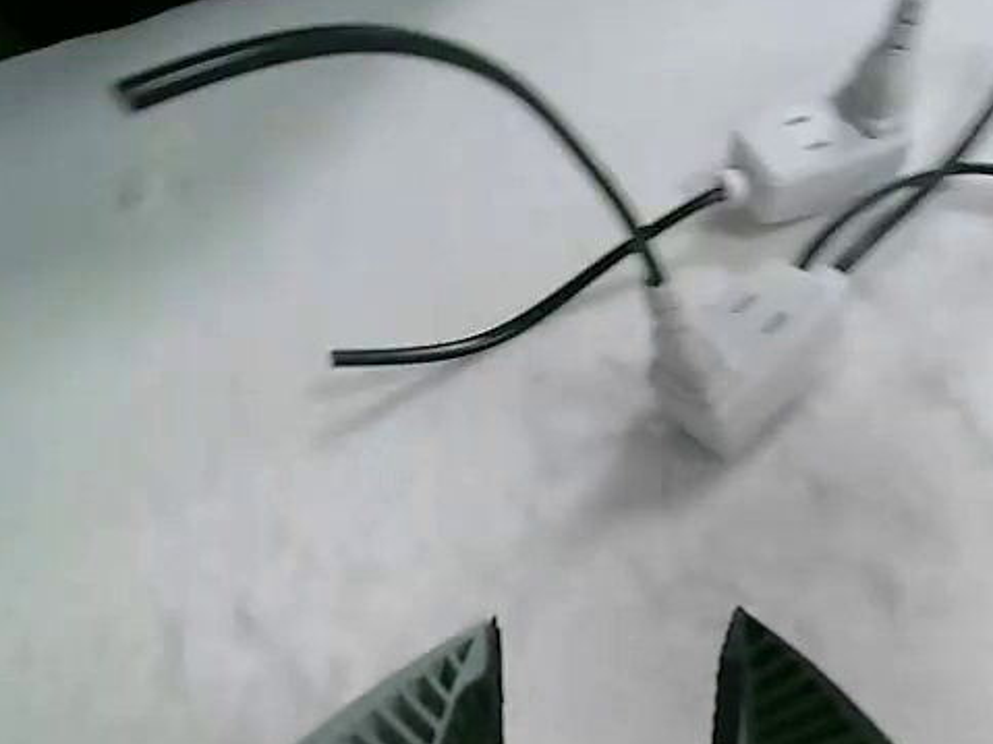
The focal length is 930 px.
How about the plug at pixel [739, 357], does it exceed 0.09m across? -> no
